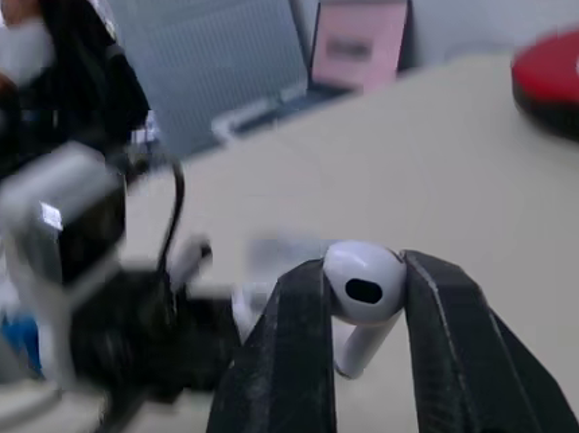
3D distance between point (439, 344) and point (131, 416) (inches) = 7.8
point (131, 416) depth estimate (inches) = 9.1
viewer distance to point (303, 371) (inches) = 2.6
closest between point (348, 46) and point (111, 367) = point (111, 367)
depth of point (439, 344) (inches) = 2.8
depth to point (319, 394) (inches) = 2.4
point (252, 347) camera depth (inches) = 2.8
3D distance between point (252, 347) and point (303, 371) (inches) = 0.4
